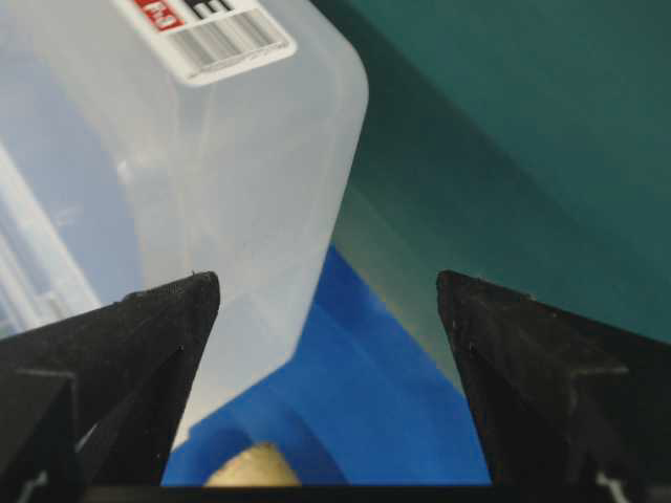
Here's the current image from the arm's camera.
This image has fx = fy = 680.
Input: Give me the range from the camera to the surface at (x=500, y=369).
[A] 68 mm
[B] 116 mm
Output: B
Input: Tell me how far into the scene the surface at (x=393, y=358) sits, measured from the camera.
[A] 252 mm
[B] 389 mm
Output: B
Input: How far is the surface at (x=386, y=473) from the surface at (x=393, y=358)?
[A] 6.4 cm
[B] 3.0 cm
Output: A
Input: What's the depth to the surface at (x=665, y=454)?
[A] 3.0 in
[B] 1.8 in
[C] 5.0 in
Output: A
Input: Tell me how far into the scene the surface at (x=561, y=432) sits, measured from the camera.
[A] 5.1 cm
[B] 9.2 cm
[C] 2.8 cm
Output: B
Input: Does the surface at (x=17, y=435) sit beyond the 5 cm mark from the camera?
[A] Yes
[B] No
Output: A
